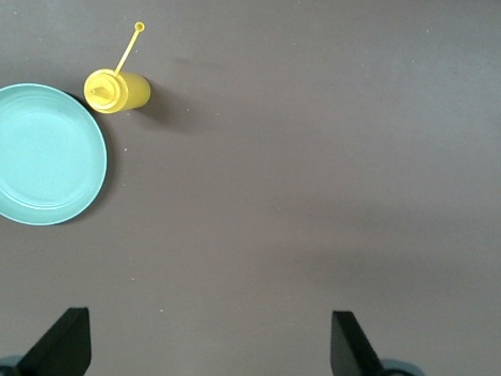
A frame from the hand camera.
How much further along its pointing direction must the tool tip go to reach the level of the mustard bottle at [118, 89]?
29.0 centimetres

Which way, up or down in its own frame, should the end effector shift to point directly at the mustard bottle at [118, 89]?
up

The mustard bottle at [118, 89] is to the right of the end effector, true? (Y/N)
N

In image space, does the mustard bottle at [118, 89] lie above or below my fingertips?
above

